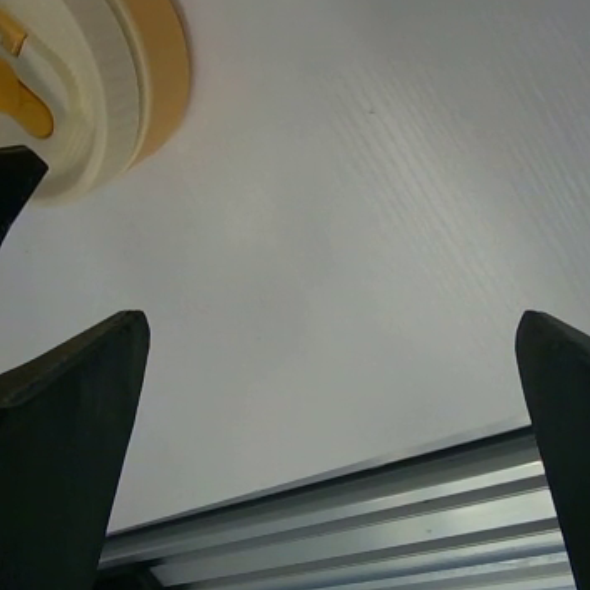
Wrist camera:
The left/right displacement of the lid near (14, 52) relative to the tool tip is 12.7 cm to the left.
The distance between the lens and the lid near (14, 52) is 26.0 cm.
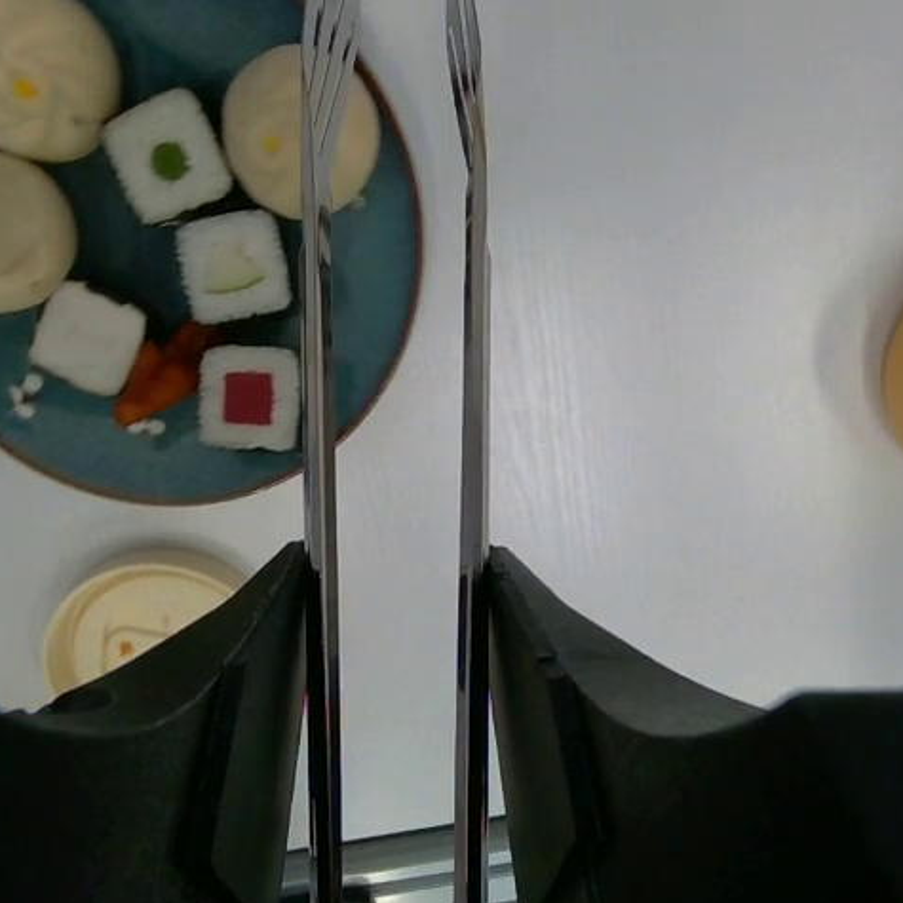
The left/right displacement of the plate near (173, 42) relative to the tool tip is 8.9 cm to the left.
The distance between the lens and the plate near (173, 42) is 27.6 cm.
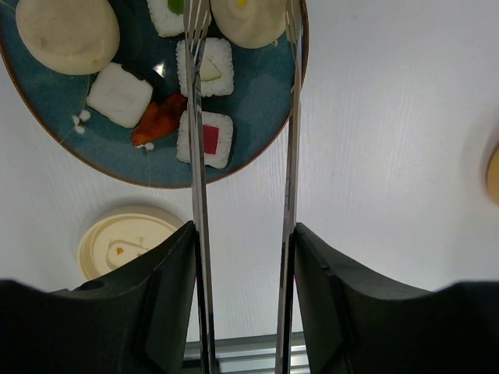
The left/right displacement of the plate near (257, 107) relative to the tool tip is 0.7 cm to the right.
The distance between the lens and the plate near (257, 107) is 24.6 cm.
